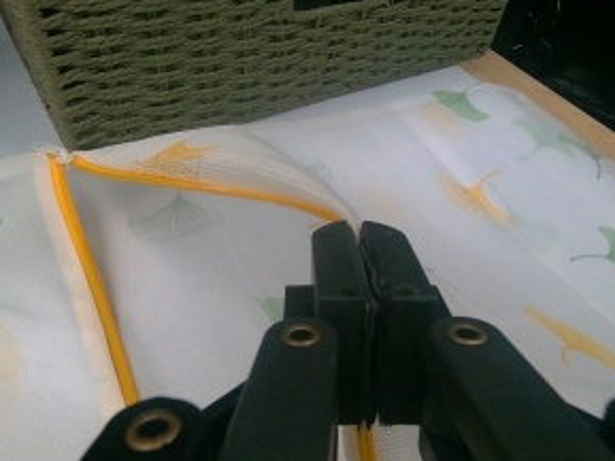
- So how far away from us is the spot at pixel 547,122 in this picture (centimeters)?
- Roughly 39cm.
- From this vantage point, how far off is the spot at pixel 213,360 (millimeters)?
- Roughly 219mm.
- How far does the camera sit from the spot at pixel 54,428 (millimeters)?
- Roughly 191mm.
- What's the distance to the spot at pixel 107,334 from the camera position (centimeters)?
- Roughly 22cm.
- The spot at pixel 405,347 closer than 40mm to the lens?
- Nope.
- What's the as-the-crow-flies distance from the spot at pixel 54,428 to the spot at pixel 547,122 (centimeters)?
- Roughly 40cm.
